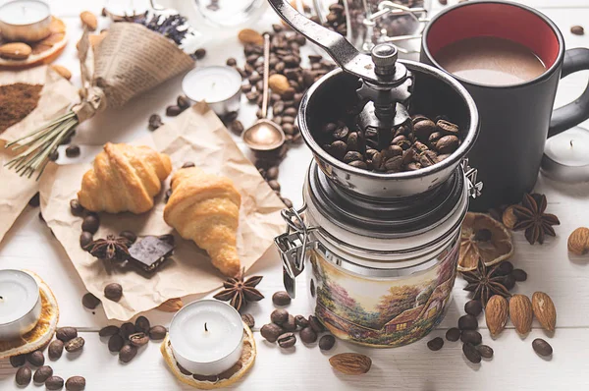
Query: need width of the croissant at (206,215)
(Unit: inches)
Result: 1.6
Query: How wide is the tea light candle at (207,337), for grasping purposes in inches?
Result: 1.5
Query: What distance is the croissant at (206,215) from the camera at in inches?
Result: 27.2
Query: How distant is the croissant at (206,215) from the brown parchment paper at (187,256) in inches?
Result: 1.0
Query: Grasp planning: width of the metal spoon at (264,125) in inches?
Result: 0.9
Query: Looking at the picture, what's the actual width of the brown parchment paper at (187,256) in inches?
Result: 4.6
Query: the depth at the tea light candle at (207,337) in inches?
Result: 25.3
